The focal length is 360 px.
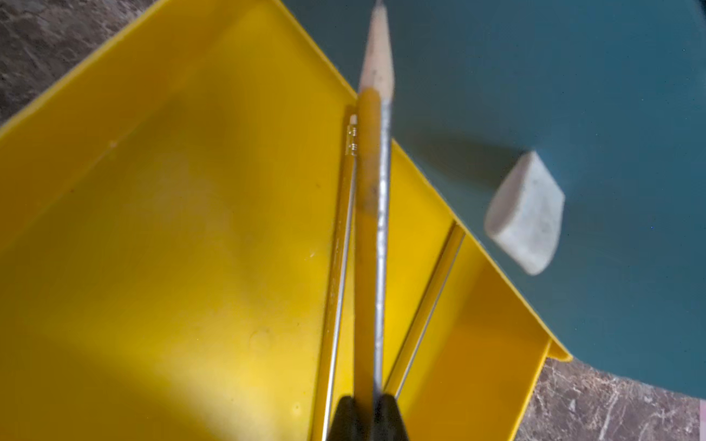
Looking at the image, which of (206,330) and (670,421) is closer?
(206,330)

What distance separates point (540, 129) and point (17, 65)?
172mm

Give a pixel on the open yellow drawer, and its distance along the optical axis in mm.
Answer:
[113,249], 139 mm

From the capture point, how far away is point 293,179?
17.2 centimetres

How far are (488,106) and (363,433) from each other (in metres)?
0.072

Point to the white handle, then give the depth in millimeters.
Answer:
[525, 215], 78 millimeters

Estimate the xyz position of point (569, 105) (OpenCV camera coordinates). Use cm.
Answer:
(4.2, -2.1, 6.8)

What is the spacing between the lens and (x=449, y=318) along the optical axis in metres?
0.201

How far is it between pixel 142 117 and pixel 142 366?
8.9 centimetres

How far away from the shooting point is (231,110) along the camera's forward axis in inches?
6.28

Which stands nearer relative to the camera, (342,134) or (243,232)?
(243,232)

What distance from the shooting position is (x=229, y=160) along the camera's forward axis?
0.159m

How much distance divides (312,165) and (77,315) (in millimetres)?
105

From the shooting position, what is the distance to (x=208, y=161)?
0.507ft

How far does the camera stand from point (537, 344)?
156 millimetres

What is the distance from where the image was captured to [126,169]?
0.142 metres

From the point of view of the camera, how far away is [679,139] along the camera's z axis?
60 mm

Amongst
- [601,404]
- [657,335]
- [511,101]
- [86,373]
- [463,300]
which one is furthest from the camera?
[601,404]

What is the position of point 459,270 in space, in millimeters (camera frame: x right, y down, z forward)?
(61, 27, 207)
